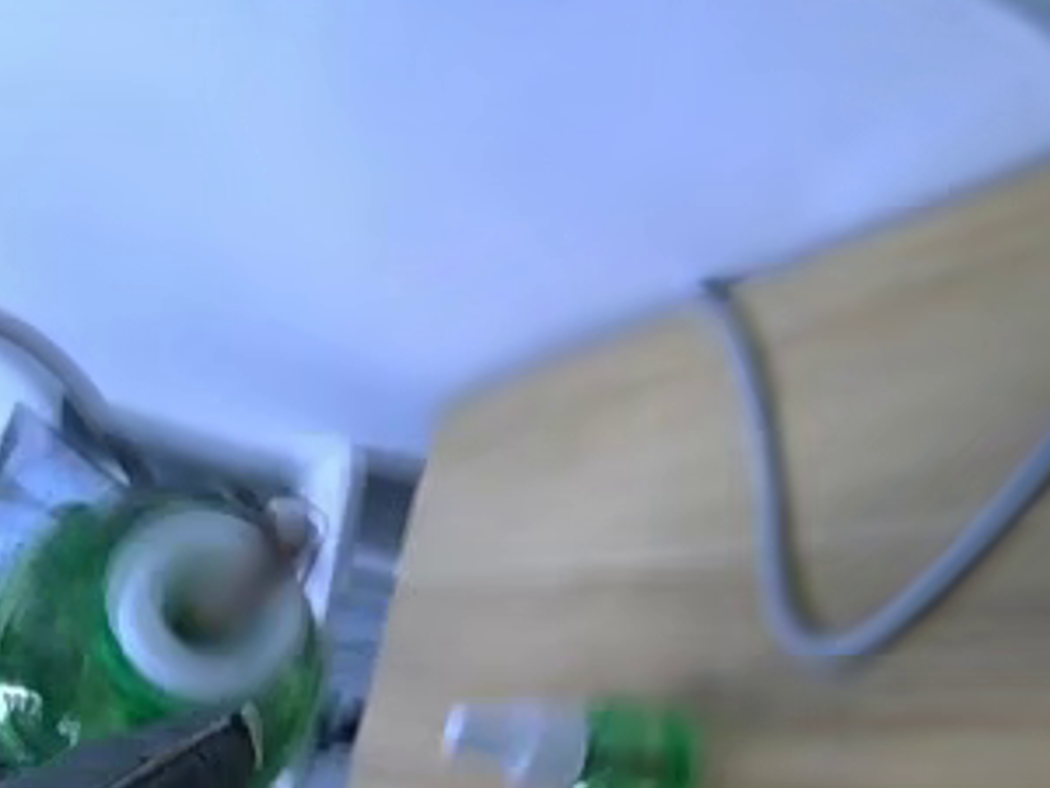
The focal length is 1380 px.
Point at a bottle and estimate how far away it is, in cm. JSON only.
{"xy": [617, 758], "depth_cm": 44.4}
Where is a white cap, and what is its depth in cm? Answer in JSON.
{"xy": [530, 740], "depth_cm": 43.1}
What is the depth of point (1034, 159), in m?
0.372
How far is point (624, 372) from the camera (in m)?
0.578
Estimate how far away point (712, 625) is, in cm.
48.2
